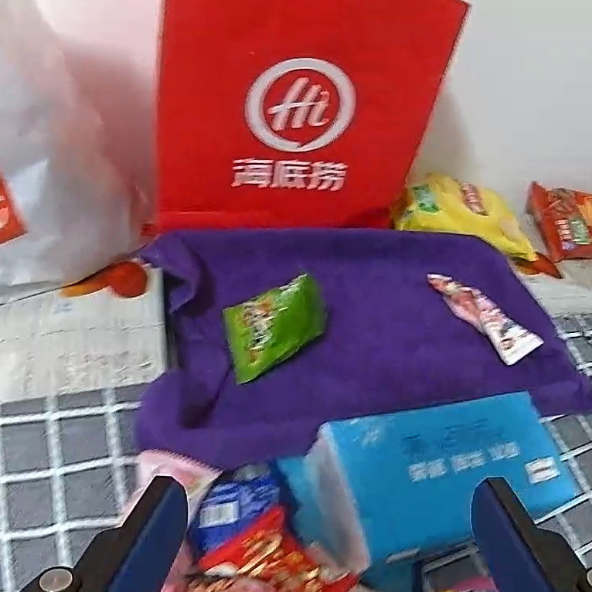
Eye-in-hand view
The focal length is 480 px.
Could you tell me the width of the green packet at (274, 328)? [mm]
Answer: 52mm
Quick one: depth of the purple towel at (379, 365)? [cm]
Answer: 37.3cm
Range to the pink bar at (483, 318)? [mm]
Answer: 413mm
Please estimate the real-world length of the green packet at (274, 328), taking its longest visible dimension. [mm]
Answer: 77mm
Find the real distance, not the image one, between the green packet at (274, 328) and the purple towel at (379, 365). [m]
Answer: 0.092m
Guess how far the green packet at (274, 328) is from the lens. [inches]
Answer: 12.9in
